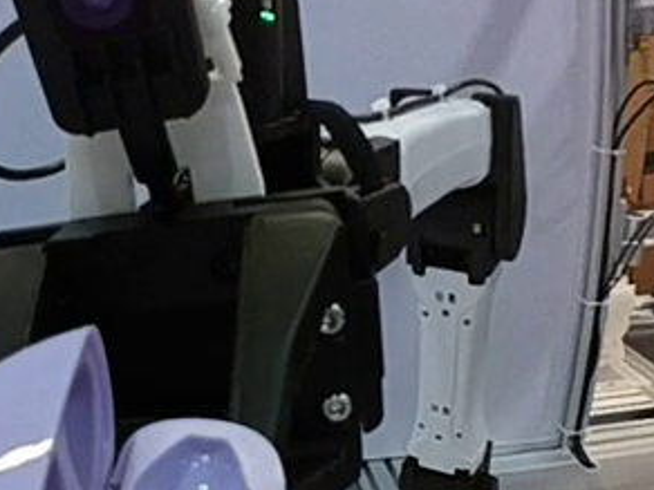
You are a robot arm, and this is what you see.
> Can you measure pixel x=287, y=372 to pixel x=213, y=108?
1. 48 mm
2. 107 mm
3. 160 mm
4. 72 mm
4. 72 mm
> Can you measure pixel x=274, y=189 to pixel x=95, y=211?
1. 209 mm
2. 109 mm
2. 109 mm
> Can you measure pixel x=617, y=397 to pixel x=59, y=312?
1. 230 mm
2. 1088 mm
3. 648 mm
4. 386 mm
2. 1088 mm
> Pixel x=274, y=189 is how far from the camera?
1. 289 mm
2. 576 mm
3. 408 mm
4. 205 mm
1. 289 mm
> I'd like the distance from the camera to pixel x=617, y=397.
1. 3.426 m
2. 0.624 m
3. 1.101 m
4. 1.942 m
3. 1.101 m
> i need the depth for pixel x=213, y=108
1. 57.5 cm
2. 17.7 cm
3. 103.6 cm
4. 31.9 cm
2. 17.7 cm
